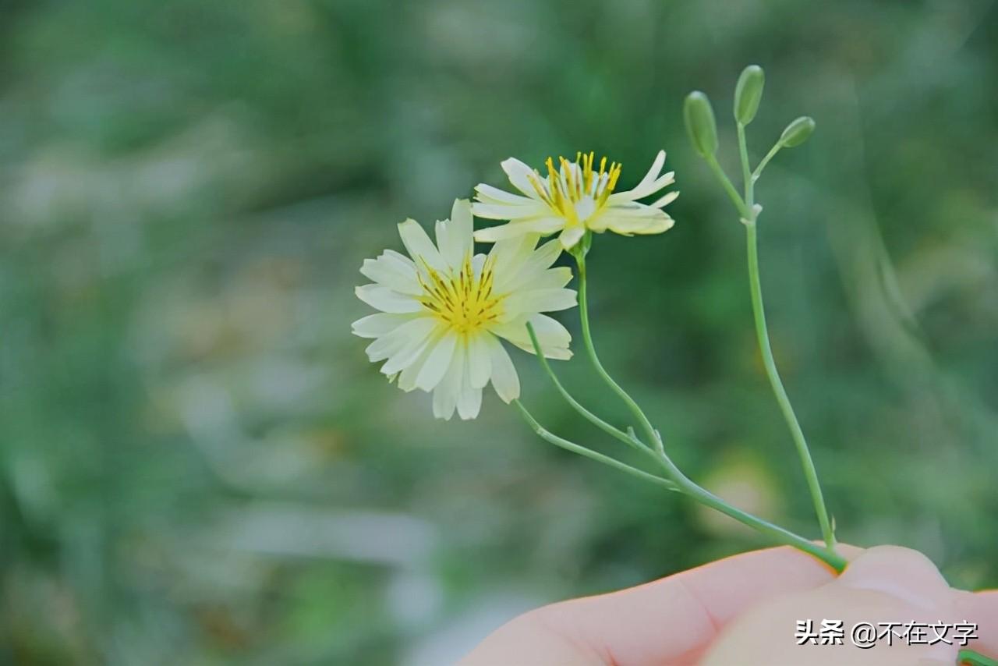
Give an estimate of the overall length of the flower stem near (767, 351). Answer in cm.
Somewhere around 4.8 cm.
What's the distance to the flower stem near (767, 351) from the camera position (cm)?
Roughly 17.3 cm from the viewpoint.
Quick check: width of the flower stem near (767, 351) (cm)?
About 0.1 cm, judging by the image.
